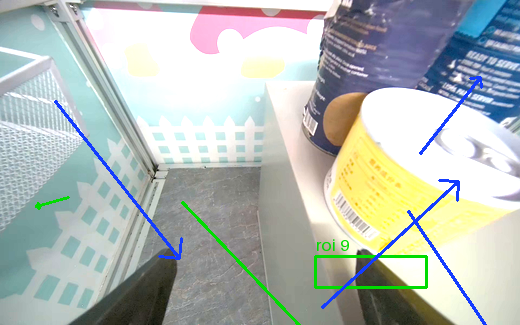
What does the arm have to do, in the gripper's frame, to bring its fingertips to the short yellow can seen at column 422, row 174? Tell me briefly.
The fingertips need to go 62 mm to the right, 50 mm up and 2 mm back.
